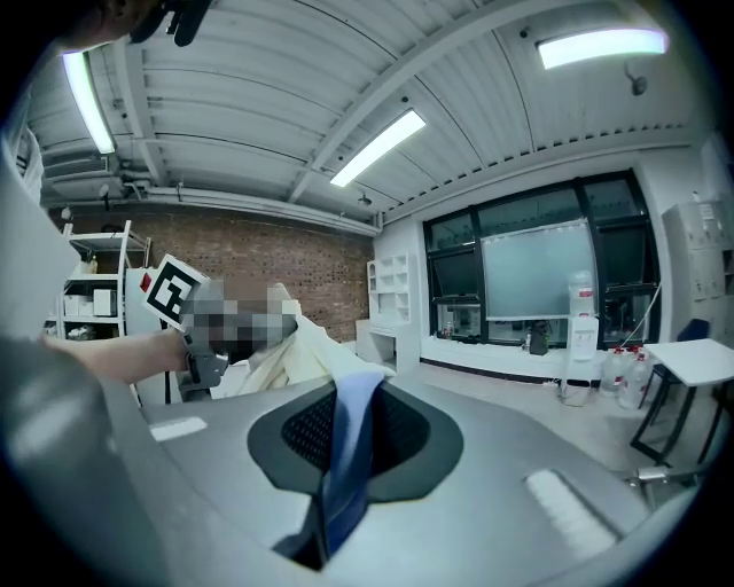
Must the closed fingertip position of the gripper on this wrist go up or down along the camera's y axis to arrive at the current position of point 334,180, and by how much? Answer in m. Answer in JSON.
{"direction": "up", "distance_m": 1.263}

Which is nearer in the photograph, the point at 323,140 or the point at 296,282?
the point at 323,140

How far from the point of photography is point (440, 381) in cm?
204.1

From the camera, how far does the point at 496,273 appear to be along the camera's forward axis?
7.164ft

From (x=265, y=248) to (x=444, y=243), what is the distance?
9.727ft

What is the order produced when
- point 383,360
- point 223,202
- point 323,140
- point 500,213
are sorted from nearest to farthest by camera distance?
point 323,140, point 223,202, point 500,213, point 383,360

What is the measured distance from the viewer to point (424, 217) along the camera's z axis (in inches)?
114.74

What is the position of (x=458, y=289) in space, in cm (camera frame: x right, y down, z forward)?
(157.6, 2.8, 269.5)

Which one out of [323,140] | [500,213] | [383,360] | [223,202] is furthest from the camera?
[383,360]

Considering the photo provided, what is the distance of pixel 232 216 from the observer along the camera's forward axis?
202.6 cm

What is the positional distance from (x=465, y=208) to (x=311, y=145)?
2481mm

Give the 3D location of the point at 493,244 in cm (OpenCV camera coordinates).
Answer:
(193.7, -64.6, 219.6)

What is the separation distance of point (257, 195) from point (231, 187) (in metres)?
0.44

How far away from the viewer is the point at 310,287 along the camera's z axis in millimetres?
2771

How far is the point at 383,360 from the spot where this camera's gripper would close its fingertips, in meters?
3.15

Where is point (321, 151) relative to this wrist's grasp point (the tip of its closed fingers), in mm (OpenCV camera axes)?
(-432, -1449, 1369)

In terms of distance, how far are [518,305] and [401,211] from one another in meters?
2.47

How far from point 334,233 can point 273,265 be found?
1278mm

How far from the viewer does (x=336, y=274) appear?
3104 millimetres

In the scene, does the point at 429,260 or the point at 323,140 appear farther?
the point at 429,260

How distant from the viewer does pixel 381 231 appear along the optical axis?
330.5cm

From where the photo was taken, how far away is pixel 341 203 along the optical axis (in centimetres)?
288.3

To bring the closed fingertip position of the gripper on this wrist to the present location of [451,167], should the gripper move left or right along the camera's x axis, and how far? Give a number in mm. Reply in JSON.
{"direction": "right", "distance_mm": 1195}

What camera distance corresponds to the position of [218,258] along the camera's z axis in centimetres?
191.3

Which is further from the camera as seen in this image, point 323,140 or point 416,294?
point 416,294

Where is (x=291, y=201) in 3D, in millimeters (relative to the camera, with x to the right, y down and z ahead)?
(-1104, -1319, 2354)

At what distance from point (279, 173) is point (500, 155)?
9.574 ft
